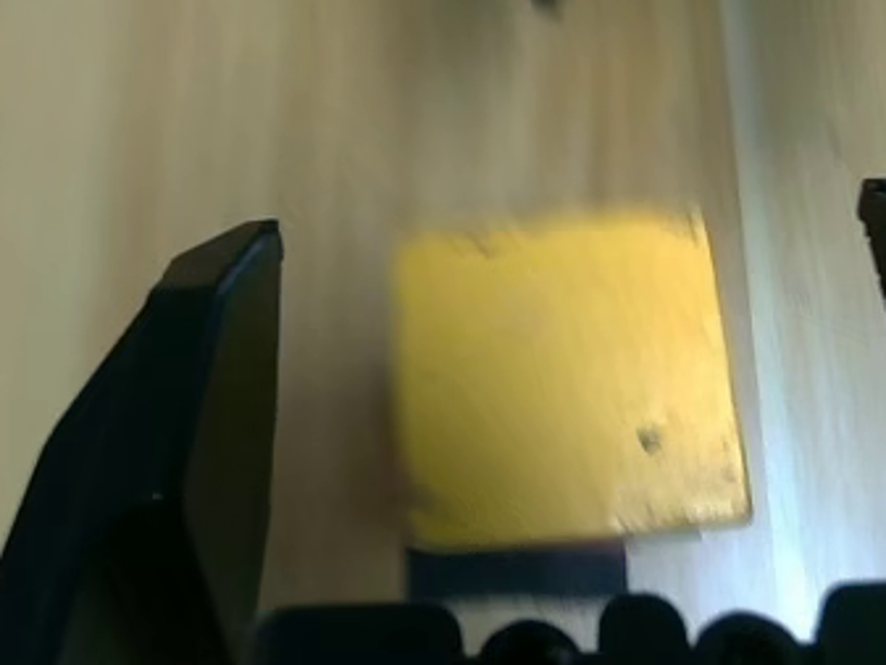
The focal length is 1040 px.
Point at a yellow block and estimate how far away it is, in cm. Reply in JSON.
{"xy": [561, 353], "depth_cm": 16.1}
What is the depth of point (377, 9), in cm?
27.2
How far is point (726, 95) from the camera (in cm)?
25.9
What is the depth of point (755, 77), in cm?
26.1
